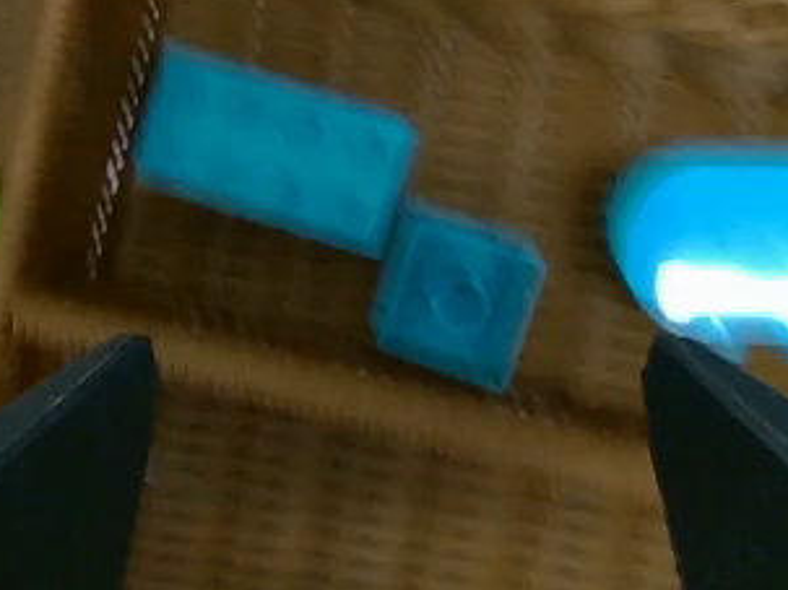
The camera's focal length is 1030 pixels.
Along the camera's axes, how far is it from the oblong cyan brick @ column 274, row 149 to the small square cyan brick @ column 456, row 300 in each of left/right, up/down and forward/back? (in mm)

right by 43, down by 35, back by 6

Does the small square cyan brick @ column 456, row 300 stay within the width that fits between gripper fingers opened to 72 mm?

yes

